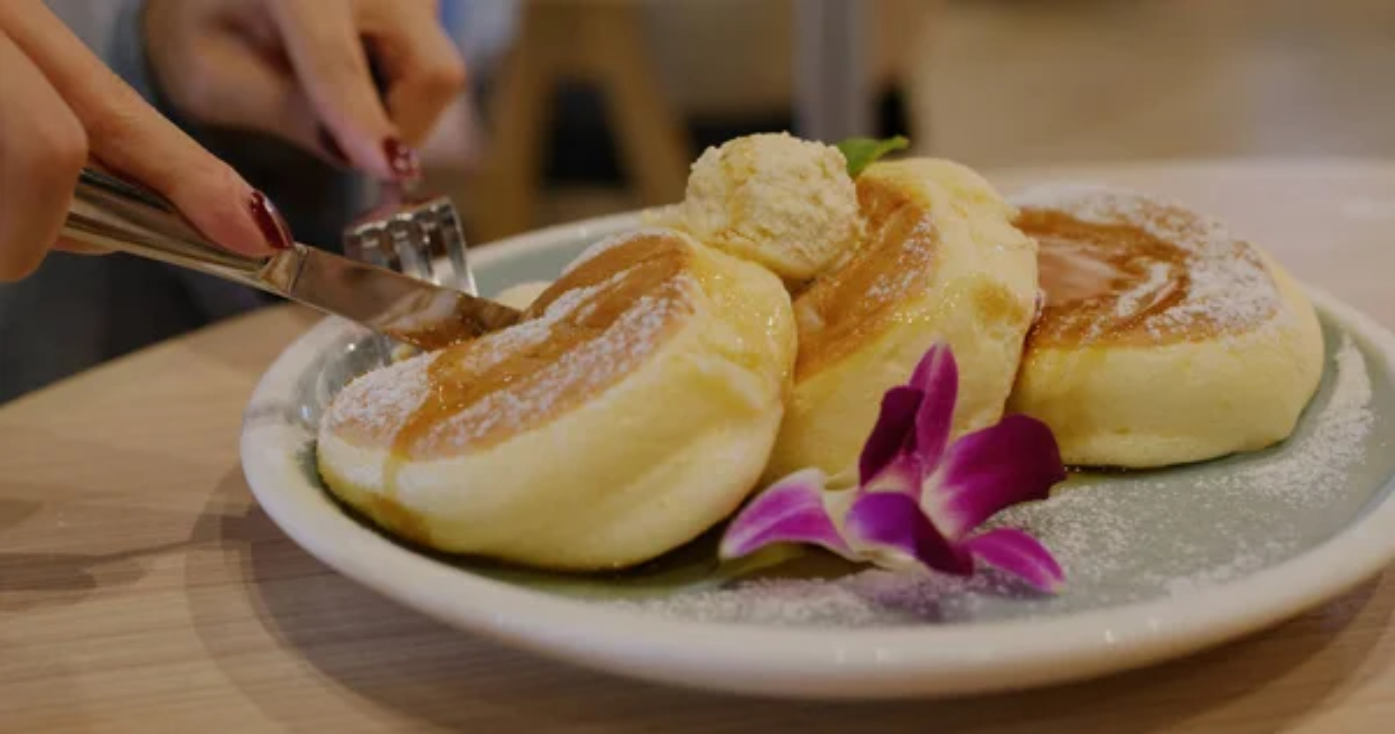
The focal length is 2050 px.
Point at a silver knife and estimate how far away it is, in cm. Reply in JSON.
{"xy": [282, 270], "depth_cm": 44.0}
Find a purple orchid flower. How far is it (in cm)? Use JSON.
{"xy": [919, 491], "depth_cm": 39.8}
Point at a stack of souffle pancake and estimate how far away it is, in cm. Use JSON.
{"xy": [821, 351], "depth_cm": 42.3}
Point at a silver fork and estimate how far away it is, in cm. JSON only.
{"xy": [415, 240], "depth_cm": 52.9}
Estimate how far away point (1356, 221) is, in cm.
63.1
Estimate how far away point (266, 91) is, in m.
0.57
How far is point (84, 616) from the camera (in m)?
0.42
